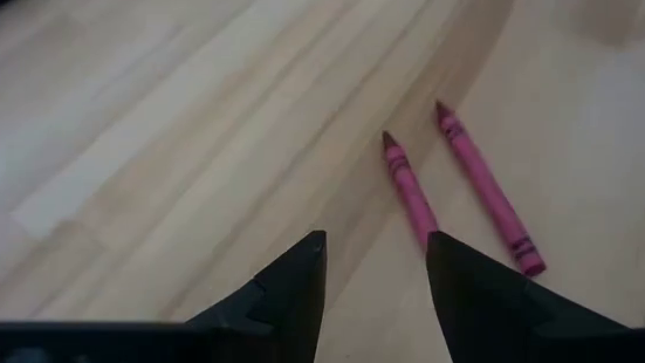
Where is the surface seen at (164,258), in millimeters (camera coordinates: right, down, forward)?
(-63, 31, 156)

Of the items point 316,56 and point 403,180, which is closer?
point 403,180

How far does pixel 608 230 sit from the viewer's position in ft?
0.499

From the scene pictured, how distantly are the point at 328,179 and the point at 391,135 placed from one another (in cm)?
4.0

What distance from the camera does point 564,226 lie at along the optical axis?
0.154 metres

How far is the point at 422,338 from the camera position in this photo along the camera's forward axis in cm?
13.4

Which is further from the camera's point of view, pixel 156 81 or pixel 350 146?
pixel 156 81

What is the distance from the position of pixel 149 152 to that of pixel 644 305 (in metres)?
0.219

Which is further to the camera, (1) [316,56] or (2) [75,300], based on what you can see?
(1) [316,56]

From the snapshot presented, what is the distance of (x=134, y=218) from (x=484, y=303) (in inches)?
5.76

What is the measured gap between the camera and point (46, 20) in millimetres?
240

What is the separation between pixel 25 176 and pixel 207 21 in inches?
5.02

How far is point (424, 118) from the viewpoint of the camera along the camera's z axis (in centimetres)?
18.8

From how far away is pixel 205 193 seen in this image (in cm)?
17.1

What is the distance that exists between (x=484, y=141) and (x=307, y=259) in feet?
0.429

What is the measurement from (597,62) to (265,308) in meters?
0.235

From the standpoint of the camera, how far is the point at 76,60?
0.220m

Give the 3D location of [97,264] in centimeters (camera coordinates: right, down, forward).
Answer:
(-8.9, 3.3, 15.6)

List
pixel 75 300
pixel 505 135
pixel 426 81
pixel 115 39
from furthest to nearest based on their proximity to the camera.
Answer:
1. pixel 115 39
2. pixel 426 81
3. pixel 505 135
4. pixel 75 300

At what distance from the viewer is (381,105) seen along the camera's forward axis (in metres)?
0.194

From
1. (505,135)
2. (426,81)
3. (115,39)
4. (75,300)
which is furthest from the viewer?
(115,39)

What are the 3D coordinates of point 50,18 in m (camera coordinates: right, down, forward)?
(-0.165, -0.100, 0.241)

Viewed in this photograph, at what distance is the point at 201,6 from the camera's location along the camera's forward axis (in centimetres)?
24.3
